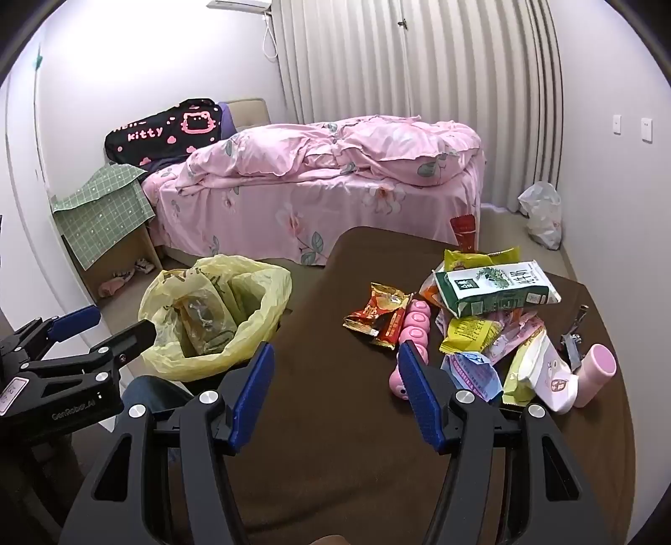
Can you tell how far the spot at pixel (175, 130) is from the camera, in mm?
~1446 mm
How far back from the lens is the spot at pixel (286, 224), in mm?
~781 mm
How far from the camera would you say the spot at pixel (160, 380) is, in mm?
~320 mm
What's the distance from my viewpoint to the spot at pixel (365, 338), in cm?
~30.0 cm
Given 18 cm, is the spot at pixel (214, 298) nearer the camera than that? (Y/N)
N
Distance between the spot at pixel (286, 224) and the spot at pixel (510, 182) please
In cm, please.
~200.2 cm
